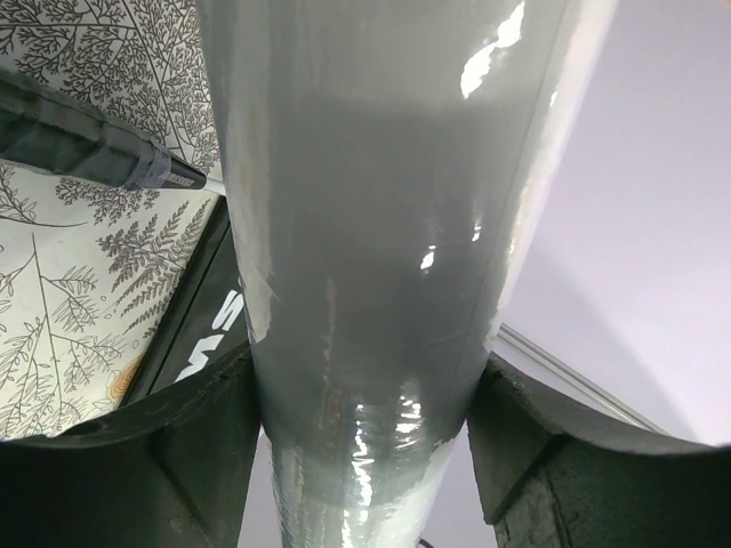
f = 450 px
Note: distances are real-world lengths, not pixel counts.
How far is it from the spot at [682, 361] over to the spot at [130, 171]? Round it.
98 cm
Estimate the distance between the camera and the spot at [192, 210]. Round it.
25 cm
The spot at [178, 486] — depth? Round it.
8 cm
